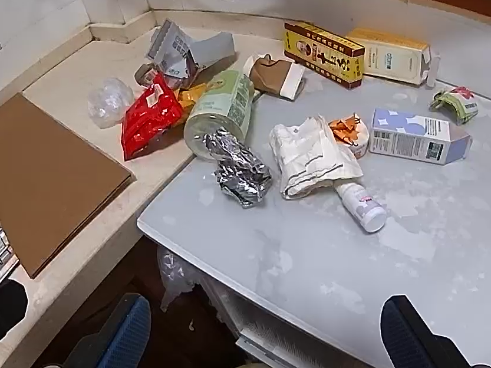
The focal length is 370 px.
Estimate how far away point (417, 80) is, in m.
0.44
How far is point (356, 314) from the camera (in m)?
0.27
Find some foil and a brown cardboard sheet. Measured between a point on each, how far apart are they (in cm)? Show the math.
Foil: at (243, 175), depth ≈ 33.9 cm
Brown cardboard sheet: at (43, 178), depth ≈ 42.3 cm
Difference in the image plane ≈ 27.6 cm
Depth difference = 42.3 - 33.9 = 8.4 cm
Distance = √(difference in the image plane² + depth difference²) = √(27.6² + 8.4²) = 28.8 cm
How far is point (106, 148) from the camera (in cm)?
44.7
